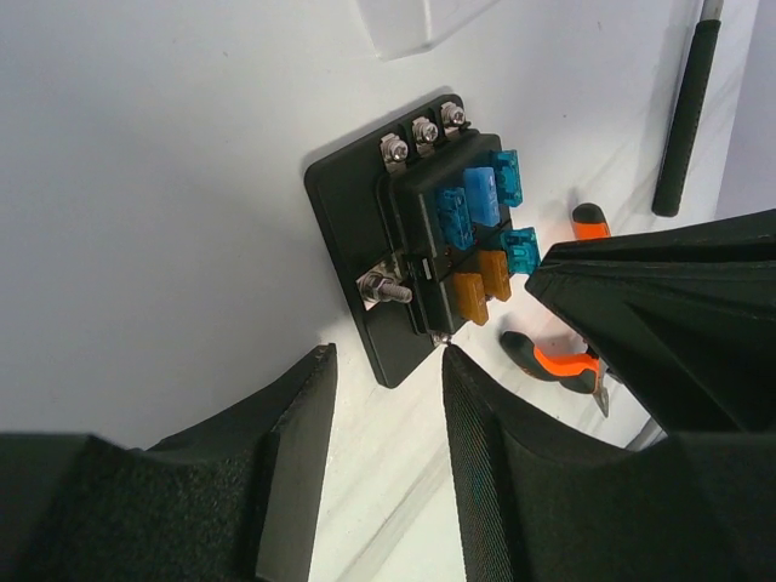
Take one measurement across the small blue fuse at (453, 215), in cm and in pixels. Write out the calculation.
Actual span: about 1.9 cm
Edges: (448, 187), (461, 249)
Span in pixels = sqrt((461 - 448)^2 + (249 - 187)^2) = 63 px
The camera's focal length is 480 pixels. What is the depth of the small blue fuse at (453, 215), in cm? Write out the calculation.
Distance = focal length * actual span / span in pixels = 480 * 1.9 / 63 = 14.5 cm
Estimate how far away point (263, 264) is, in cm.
12.8
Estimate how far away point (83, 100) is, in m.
0.092
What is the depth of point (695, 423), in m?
0.147
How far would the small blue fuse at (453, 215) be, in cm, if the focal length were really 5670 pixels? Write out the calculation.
Distance = focal length * actual span / span in pixels = 5670 * 1.9 / 63 = 171.0 cm
